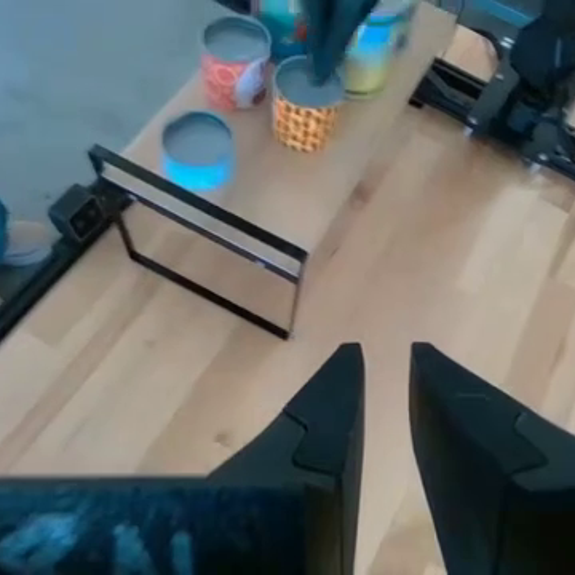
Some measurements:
The distance separating the black frame rail at (x=103, y=158) from the fingertips is 39 cm.
The Euclidean distance from the gripper fingertips to the small tin at (x=198, y=149) is 38 cm.
